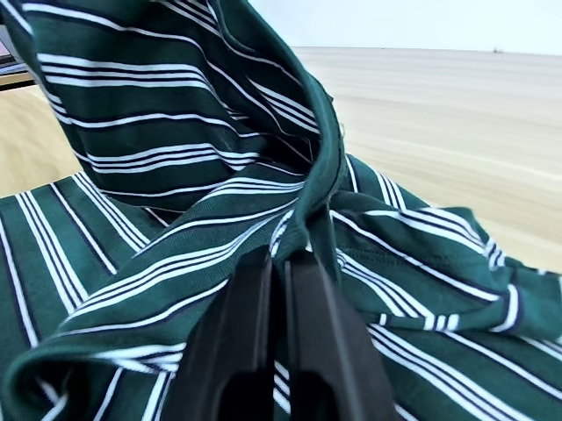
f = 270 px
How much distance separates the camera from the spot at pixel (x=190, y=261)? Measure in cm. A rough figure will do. 12cm.
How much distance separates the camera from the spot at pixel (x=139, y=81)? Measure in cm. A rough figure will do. 14cm.
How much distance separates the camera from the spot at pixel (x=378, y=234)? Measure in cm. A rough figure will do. 13cm.
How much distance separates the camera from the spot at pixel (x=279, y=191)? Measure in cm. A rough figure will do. 15cm.
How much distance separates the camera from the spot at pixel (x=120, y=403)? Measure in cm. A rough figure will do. 9cm.
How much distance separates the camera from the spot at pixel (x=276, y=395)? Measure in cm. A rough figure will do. 8cm.
